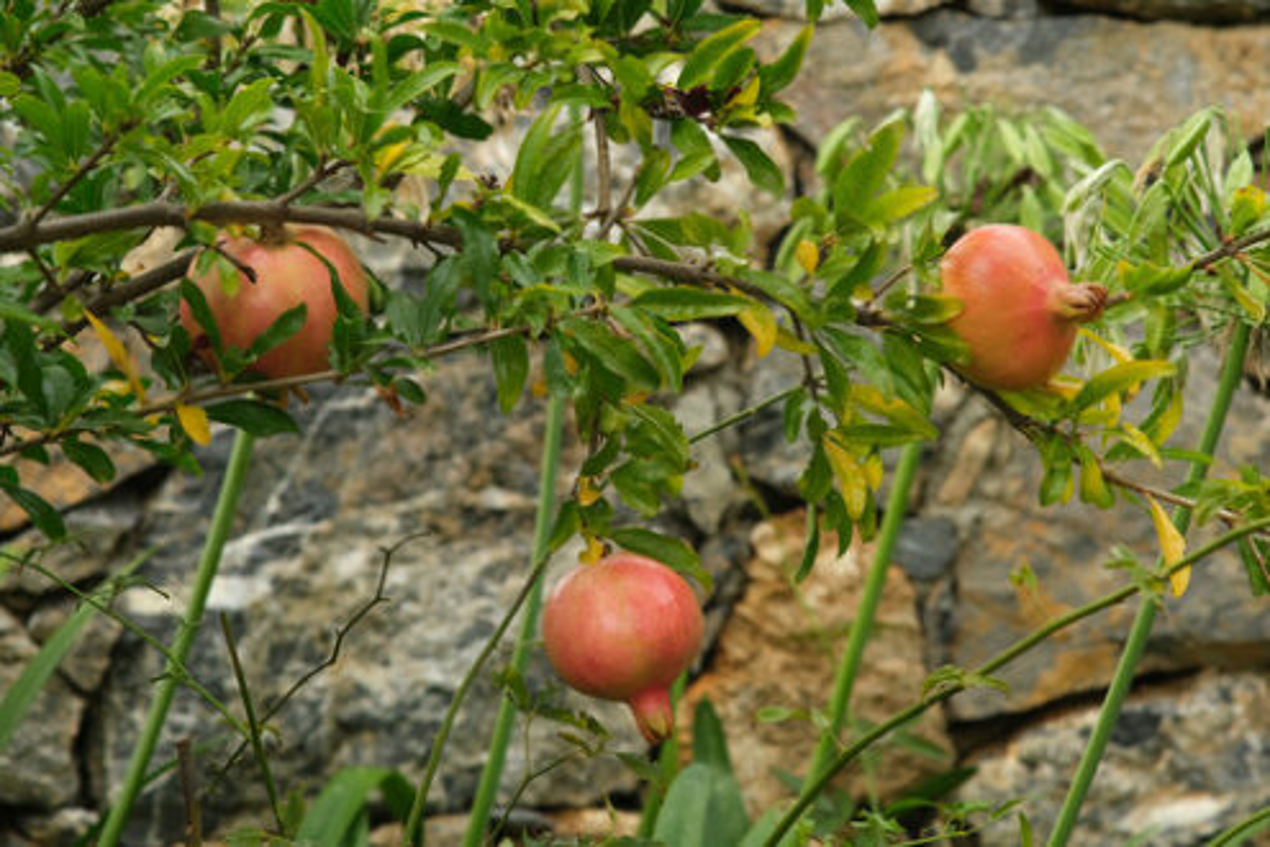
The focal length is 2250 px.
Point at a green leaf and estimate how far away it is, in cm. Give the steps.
Position in the image: (688, 304)
Edges: (632, 301), (747, 304)
Apparent span = √((747 − 632)² + (304 − 301)²) = 115 px
Physical span ≈ 5.3 cm
Depth = focal length × physical span / apparent span = 2250 × 5.3 / 115 = 103.7 cm
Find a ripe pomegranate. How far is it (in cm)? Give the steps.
Position in the image: (624, 635)
Edges: (591, 565), (670, 730)
Apparent span = √((670 − 591)² + (730 − 565)²) = 183 px
Physical span ≈ 8.9 cm
Depth = focal length × physical span / apparent span = 2250 × 8.9 / 183 = 109.4 cm
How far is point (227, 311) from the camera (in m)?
1.049
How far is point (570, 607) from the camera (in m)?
1.109
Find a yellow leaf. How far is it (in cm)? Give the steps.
Position in the image: (1171, 545)
Edges: (1150, 496), (1184, 591)
Apparent span = √((1184 − 1150)² + (591 − 496)²) = 101 px
Physical span ≈ 5.0 cm
Depth = focal length × physical span / apparent span = 2250 × 5.0 / 101 = 111.4 cm
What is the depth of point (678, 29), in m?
1.117
